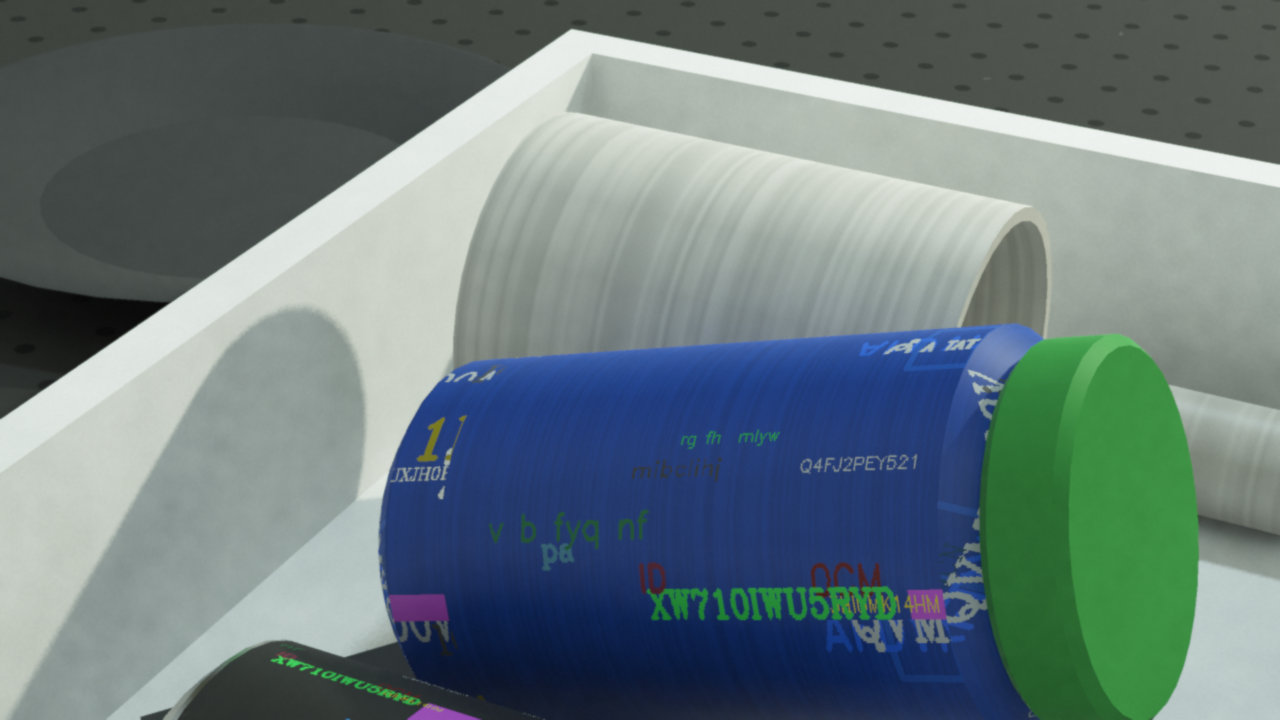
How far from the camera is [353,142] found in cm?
78.5

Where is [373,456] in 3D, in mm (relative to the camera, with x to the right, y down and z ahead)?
(-64, 23, 601)

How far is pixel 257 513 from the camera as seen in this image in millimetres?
557

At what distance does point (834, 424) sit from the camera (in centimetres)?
40.8

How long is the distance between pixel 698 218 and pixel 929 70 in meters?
0.355

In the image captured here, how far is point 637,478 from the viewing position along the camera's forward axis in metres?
0.423

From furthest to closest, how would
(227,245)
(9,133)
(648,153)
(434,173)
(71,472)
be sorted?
(9,133) > (227,245) > (434,173) > (648,153) > (71,472)

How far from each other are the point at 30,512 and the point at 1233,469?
0.274 metres

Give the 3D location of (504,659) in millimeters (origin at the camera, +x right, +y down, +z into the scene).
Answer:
(-24, 53, 441)

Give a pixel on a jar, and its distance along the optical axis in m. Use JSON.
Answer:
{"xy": [800, 530], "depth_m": 0.405}

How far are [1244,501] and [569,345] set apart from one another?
16.9 cm

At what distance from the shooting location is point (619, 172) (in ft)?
1.752

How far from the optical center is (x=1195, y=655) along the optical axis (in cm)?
54.7

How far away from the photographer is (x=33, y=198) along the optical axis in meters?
0.742

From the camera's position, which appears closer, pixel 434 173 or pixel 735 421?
pixel 735 421

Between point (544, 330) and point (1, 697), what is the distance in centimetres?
13.4

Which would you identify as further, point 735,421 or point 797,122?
point 797,122

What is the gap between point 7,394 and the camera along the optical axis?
64.7cm
